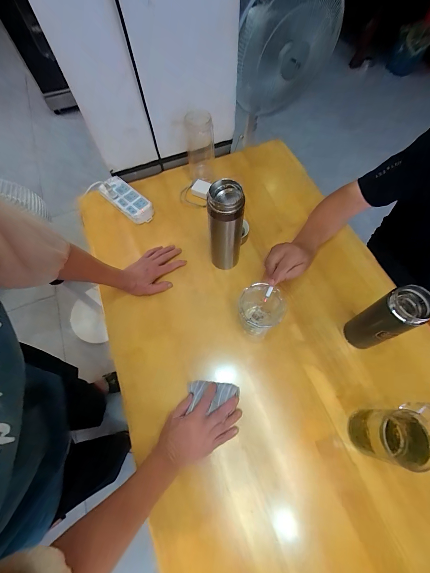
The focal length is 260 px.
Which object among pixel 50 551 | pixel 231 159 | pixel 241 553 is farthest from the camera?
pixel 231 159

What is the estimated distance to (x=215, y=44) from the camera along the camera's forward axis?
56.1 centimetres

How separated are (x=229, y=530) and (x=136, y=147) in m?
0.899

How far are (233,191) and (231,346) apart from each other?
1.097ft

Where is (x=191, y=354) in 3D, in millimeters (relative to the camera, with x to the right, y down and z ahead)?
(-55, 157, 595)

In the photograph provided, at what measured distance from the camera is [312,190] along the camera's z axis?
75.8 cm

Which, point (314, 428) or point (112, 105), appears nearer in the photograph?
point (314, 428)

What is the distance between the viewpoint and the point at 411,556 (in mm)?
427

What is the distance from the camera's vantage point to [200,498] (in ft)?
1.533

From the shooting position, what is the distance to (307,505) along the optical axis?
46.6 centimetres

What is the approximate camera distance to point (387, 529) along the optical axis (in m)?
0.442

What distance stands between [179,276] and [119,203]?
0.288 m

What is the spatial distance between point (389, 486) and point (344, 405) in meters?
0.143

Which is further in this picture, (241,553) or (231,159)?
(231,159)

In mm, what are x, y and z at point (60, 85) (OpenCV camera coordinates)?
(-1032, -1342, 1729)

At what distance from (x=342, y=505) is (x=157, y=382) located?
1.343ft

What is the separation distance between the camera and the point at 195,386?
21.12 inches

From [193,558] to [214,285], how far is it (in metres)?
0.505

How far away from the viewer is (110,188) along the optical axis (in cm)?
71.7

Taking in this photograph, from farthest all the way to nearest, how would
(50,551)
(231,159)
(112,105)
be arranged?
(231,159)
(112,105)
(50,551)

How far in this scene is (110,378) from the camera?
4.018 ft

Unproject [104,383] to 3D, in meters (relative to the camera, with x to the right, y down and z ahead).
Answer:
(-0.518, 0.455, 1.212)

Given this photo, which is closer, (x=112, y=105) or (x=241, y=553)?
(x=241, y=553)
